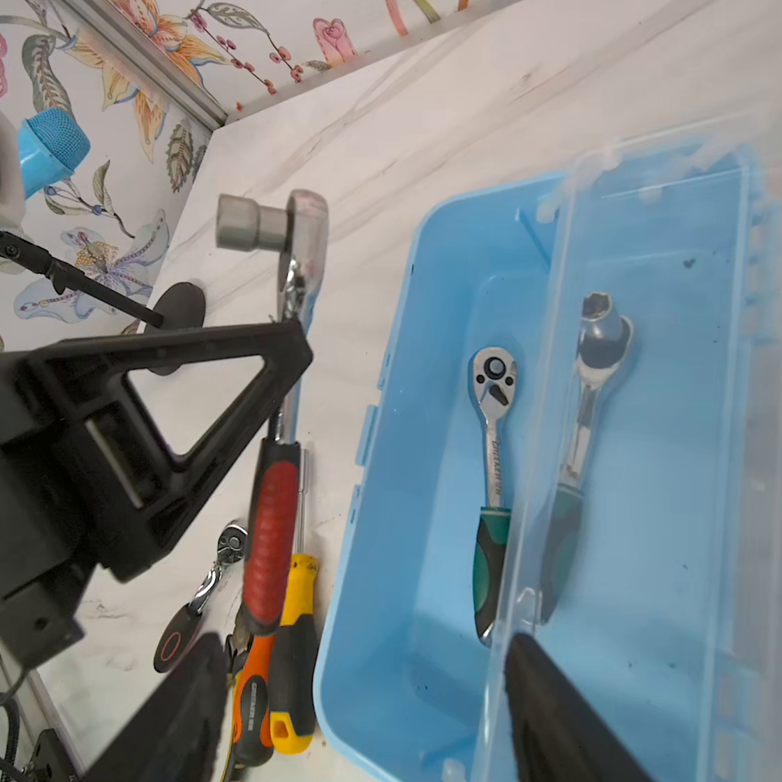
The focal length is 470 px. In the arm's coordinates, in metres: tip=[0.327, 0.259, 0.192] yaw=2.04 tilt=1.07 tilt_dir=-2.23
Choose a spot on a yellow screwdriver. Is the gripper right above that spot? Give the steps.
Yellow screwdriver: at (297, 635)
Going straight down, the gripper lands at: (584, 646)
Gap right in the image: about -0.169 m
Gap up in the image: about 0.005 m
Image right, in the arm's axes = (cos(yaw), sin(yaw)) = (cos(2.04), sin(2.04)) = (-0.452, 0.892)
Image up, in the arm's axes = (-sin(yaw), cos(yaw)) = (-0.892, -0.452)
Move = gap right * image right + gap up * image up = -0.169 * (-0.452, 0.892) + 0.005 * (-0.892, -0.452) = (0.072, -0.153) m
New position = tip + move = (0.327, 0.259) + (0.072, -0.153) = (0.399, 0.106) m
Distance to move = sqrt(0.072^2 + (-0.153)^2) = 0.169 m
Lined up (within 0.02 m)? 0.169 >= 0.02, so no
